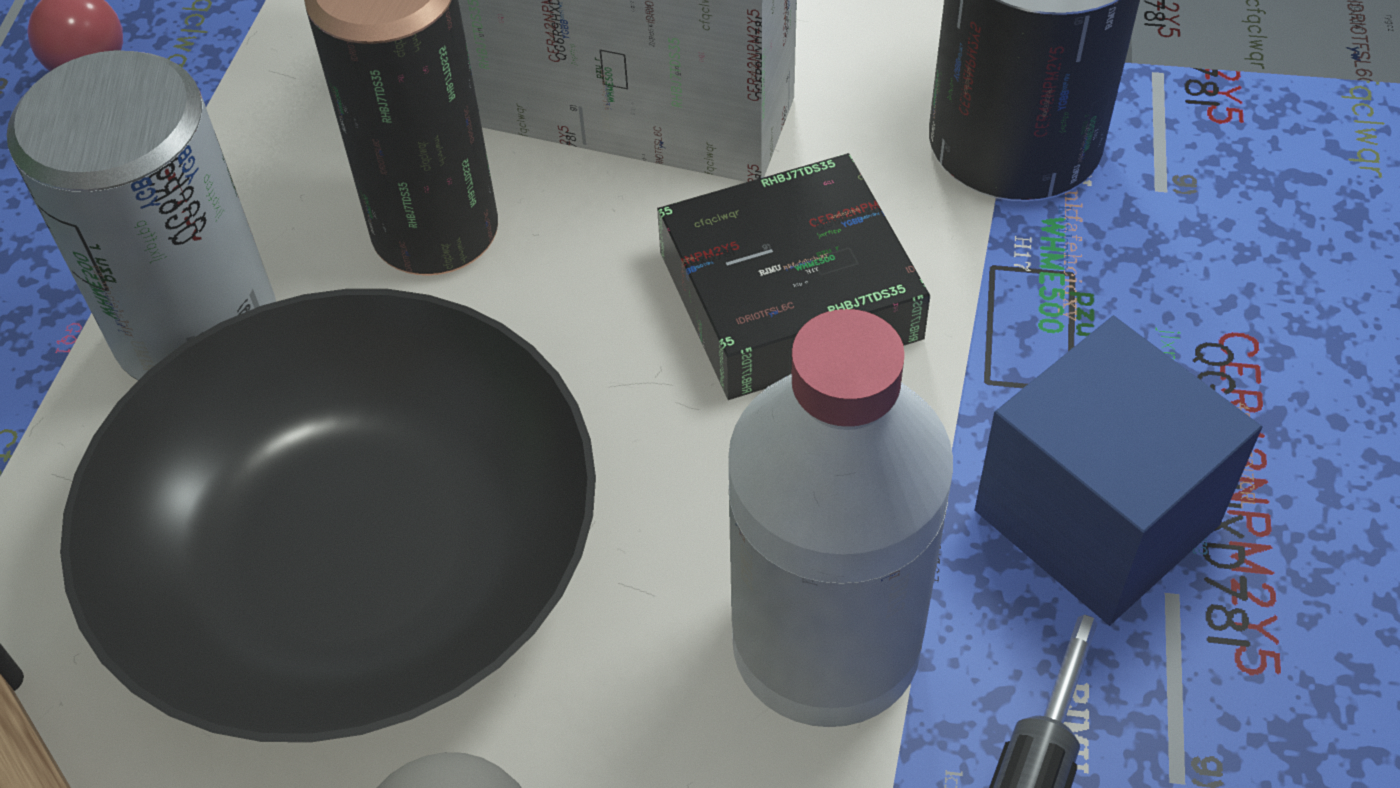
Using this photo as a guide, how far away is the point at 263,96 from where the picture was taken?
750 mm

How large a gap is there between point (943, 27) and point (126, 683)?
388 millimetres

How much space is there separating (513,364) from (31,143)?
0.593 feet

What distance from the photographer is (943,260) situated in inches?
26.96

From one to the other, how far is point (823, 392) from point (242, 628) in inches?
10.06

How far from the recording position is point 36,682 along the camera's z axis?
0.58 meters

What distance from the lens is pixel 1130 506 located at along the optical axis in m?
0.54

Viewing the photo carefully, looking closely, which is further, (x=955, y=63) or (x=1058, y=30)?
(x=955, y=63)

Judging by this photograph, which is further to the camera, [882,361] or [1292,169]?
[1292,169]

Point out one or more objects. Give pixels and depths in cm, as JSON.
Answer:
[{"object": "block", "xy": [1112, 467], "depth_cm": 55.0}, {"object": "ball", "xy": [72, 30], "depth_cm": 73.0}]

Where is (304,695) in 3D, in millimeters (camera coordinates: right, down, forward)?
(-133, 101, 567)

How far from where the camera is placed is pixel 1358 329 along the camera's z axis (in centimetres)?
66.1

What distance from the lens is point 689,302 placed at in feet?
2.17

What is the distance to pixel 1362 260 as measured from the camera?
68.1 cm

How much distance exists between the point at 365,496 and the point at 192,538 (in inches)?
2.48

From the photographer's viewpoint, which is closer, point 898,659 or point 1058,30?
point 898,659

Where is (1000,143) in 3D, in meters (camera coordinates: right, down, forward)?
(0.120, -0.100, 0.673)

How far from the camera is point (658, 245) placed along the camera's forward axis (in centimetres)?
69.3
